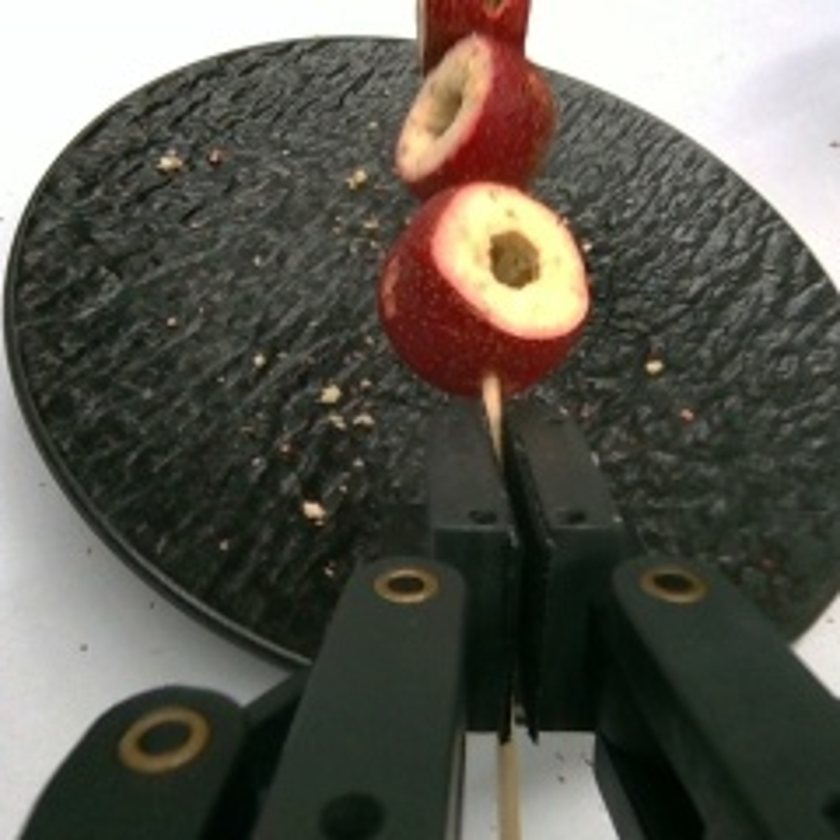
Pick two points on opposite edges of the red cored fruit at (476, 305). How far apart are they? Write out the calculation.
Real size: about 2.8 cm
Opposite edges: (426, 380), (541, 209)
Size in pixels = sqrt((541 - 426)^2 + (380 - 209)^2) = 206 px
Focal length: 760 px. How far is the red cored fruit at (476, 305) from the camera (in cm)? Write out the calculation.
Distance = focal length * real size / size in pixels = 760 * 2.8 / 206 = 10.3 cm
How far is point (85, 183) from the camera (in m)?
0.179
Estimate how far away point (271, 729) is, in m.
0.065
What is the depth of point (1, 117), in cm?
21.6
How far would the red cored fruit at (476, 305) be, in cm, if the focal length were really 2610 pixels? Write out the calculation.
Distance = focal length * real size / size in pixels = 2610 * 2.8 / 206 = 35.5 cm
